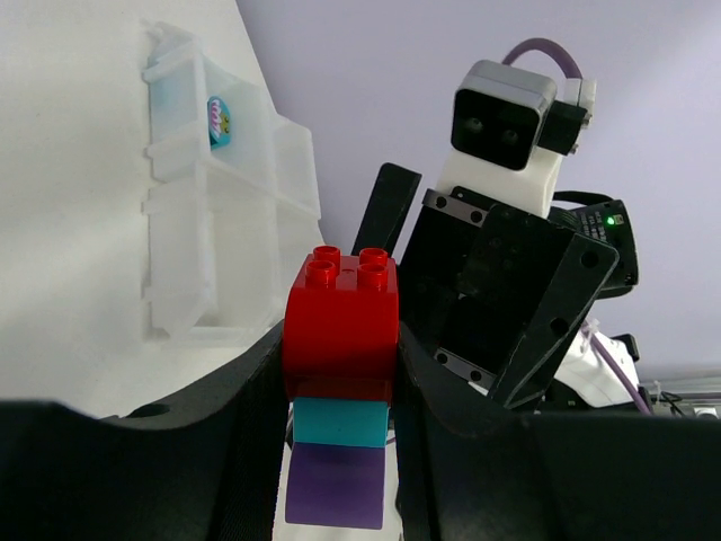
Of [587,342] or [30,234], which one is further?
[587,342]

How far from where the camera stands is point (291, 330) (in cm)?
11.9

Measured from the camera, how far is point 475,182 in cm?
23.4

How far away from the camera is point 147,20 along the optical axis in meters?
0.493

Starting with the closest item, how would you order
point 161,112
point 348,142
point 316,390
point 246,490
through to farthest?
point 246,490 < point 316,390 < point 161,112 < point 348,142

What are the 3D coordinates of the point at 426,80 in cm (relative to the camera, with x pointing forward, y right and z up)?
(68.3, 10.5, 30.0)

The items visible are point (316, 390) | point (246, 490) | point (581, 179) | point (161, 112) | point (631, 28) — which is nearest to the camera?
point (246, 490)

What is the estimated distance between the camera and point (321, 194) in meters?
0.827

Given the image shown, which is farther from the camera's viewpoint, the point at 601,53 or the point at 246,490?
the point at 601,53

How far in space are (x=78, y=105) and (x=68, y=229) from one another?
0.390 feet

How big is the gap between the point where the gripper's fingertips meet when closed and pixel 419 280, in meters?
0.097

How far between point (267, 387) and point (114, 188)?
1.314 feet

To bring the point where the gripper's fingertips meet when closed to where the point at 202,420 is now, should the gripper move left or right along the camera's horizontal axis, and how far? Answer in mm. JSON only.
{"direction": "left", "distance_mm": 17}

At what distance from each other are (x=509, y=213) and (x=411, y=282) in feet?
0.205

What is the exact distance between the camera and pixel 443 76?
67.5 centimetres

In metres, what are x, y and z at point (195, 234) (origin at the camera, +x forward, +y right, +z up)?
(0.417, -0.155, 0.036)

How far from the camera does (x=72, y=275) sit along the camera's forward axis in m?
0.370

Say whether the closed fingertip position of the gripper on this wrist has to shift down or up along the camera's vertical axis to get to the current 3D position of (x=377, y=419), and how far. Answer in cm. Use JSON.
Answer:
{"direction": "down", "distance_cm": 2.5}

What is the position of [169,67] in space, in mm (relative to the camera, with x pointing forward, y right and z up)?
(463, -201, 218)

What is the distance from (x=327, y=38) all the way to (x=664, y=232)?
0.624m

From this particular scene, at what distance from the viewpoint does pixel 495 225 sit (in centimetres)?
20.9

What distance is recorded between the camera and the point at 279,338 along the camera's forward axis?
122mm

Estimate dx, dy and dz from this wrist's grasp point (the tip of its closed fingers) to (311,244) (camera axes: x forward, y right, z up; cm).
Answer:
(48.3, -6.2, 6.0)

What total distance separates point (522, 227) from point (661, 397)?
2.689 ft

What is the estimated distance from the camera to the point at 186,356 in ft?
1.555

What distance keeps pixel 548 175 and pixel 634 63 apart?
531 mm
